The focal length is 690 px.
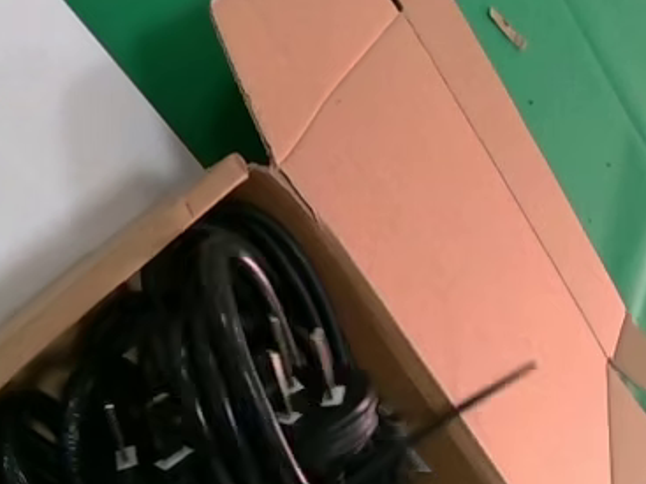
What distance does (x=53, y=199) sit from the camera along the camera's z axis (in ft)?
0.67

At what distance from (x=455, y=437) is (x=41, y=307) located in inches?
5.54

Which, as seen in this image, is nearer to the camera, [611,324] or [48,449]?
[48,449]

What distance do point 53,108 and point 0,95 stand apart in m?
0.02

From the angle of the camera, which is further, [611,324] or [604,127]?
[604,127]

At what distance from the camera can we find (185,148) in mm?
237

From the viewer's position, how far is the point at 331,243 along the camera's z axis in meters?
0.21

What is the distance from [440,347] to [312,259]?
0.315 ft

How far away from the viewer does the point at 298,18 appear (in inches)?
9.40

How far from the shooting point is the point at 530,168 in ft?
1.25

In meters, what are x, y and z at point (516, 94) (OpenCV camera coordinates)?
(0.110, -0.084, 0.394)

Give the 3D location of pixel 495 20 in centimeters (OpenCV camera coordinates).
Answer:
(9.7, -12.5, 38.9)

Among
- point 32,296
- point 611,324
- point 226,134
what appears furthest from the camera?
point 611,324

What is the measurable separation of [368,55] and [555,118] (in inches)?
6.70

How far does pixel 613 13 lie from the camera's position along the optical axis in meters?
0.49

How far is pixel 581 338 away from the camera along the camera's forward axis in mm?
379

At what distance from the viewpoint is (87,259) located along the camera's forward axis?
0.21 meters

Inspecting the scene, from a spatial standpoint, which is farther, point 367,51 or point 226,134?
point 367,51

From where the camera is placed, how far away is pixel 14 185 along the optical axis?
0.644 ft

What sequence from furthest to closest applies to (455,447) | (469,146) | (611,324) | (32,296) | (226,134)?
(611,324), (469,146), (226,134), (455,447), (32,296)

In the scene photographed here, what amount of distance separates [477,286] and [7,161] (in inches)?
8.17

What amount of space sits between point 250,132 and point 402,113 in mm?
79

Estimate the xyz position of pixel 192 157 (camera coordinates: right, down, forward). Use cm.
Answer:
(-4.5, -2.9, 23.7)
